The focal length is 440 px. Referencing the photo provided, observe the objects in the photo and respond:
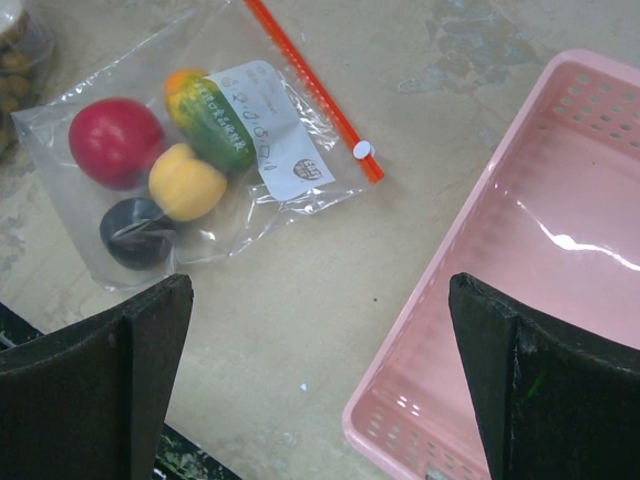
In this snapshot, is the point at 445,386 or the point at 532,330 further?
the point at 445,386

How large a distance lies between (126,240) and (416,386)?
26.6 centimetres

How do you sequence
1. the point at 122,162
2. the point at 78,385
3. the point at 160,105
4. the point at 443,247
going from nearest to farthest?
the point at 78,385 → the point at 443,247 → the point at 122,162 → the point at 160,105

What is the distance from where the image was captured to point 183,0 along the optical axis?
1.449ft

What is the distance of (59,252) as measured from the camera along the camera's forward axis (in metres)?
0.44

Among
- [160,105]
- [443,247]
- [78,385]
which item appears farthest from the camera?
[160,105]

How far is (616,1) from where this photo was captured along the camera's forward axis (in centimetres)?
35.0

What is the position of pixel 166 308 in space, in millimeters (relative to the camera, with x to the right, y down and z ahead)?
(-44, 20, 126)

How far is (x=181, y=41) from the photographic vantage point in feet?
1.43

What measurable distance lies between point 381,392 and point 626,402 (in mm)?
304

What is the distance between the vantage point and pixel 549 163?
0.34m

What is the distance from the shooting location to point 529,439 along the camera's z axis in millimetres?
92

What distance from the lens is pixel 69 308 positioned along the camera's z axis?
432 mm

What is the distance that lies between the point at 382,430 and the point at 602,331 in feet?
0.60

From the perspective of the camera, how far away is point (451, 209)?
14.18 inches

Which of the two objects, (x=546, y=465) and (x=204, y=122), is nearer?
(x=546, y=465)

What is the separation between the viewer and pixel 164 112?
0.43 metres

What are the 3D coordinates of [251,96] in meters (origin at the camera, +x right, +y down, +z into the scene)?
(-0.056, -0.119, 0.360)

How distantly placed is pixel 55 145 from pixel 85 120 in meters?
0.12

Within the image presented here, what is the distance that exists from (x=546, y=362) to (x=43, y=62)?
548 millimetres

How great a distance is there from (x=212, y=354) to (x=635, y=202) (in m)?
0.37

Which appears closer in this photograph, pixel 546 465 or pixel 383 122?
pixel 546 465

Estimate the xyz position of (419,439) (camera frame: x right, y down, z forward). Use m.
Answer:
(0.072, 0.145, 0.314)
